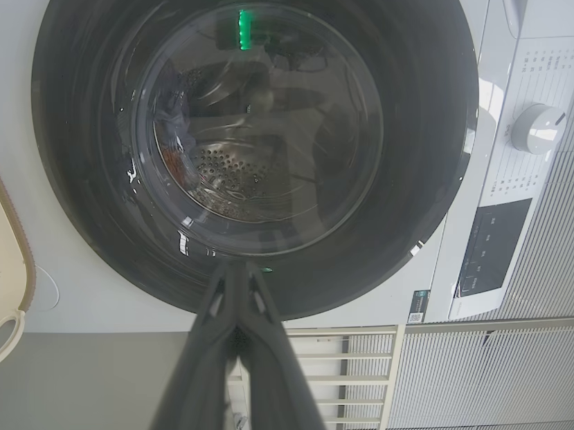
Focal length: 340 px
Input: Guess how far pixel (53, 240) is from the lens. No need to be exact. Don't use digits.
Output: Forty-two centimetres
Input: What's the distance from my viewpoint to pixel (72, 323)? No need to be exact. Don't use digits.
Output: Fifty centimetres
Input: Find which of pixel (145, 249) and pixel (465, 55) lies farther from the camera.
Output: Pixel (145, 249)
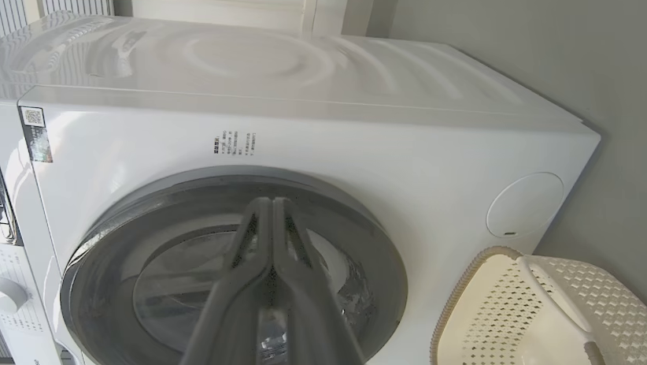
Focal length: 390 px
Input: Guess how far pixel (286, 56) is from the lens. No need to be exact. Don't use digits.
Output: Fifty-six centimetres
Input: What's the distance from my viewpoint to pixel (380, 245)? No need to be exact. Don't use digits.
Output: Forty-six centimetres
Input: Find which of pixel (47, 4) and pixel (458, 145) lies farther from the camera.
Output: Pixel (47, 4)
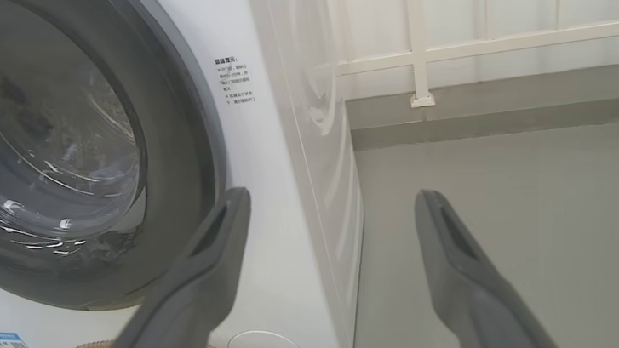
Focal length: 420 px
Input: Guess how far pixel (594, 295) is from the lens. No need to be exact. Don't use digits.
Output: Sixty-two centimetres
Input: What's the distance from my viewpoint to pixel (409, 116)? No need to be exact. Don't use digits.
Output: One hundred eleven centimetres
Input: Find which of pixel (363, 21) and pixel (342, 295) lies farther from the camera.
Output: Pixel (363, 21)
